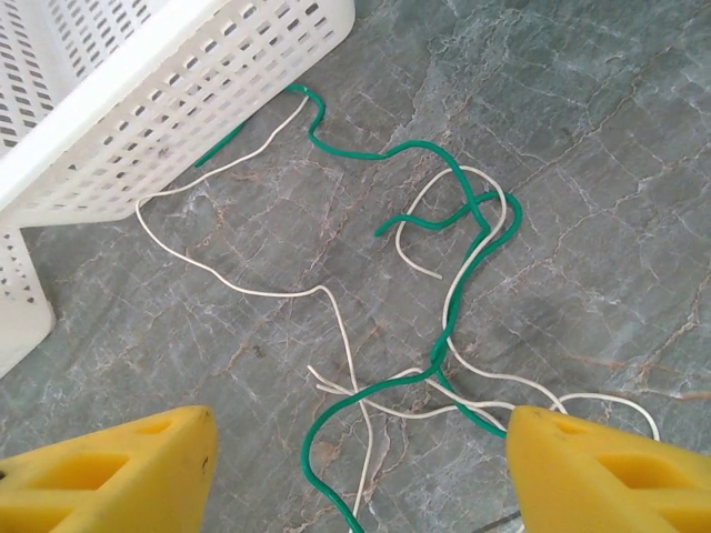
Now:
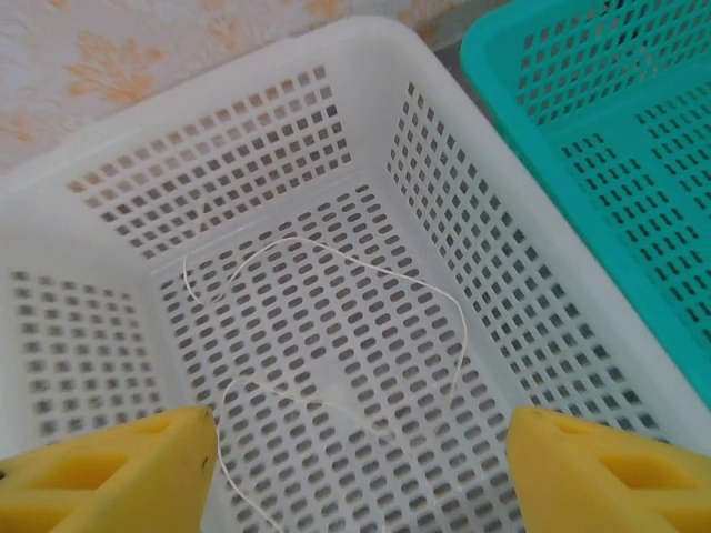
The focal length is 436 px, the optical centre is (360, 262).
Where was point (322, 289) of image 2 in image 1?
out of view
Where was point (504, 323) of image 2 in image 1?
out of view
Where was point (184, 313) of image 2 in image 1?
out of view
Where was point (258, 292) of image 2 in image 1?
out of view
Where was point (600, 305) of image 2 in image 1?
out of view
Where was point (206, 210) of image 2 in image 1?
out of view
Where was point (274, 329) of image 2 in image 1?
out of view
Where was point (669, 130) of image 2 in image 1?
out of view
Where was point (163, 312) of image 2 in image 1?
out of view
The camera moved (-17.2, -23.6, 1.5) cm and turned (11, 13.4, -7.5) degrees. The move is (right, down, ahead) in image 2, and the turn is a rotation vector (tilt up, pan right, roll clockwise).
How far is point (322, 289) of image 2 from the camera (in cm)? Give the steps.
In image 1: out of view, so can't triangulate
Depth ≈ 29.9 cm
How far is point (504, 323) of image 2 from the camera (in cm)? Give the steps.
In image 1: out of view, so can't triangulate
Depth ≈ 24.6 cm
